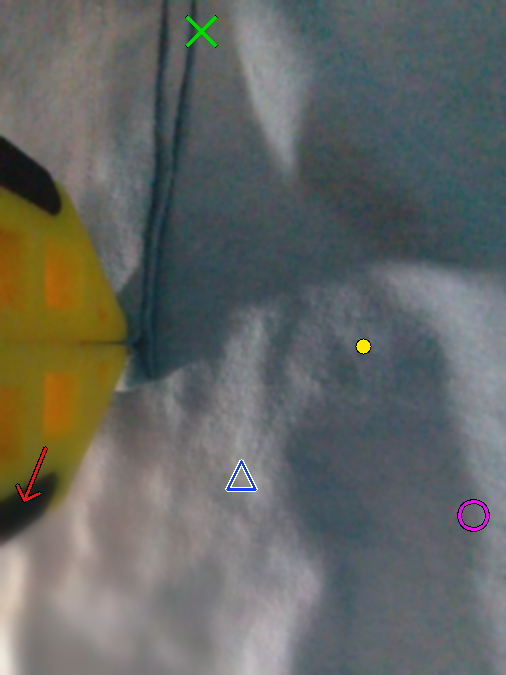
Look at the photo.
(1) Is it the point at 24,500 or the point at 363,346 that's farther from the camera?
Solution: the point at 363,346
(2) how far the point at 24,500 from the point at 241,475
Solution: 4.2 cm
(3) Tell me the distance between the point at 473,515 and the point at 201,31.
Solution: 11.9 cm
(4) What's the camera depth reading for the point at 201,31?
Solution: 9.5 cm
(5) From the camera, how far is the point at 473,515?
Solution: 7.5 cm
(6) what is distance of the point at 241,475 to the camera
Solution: 8.5 cm
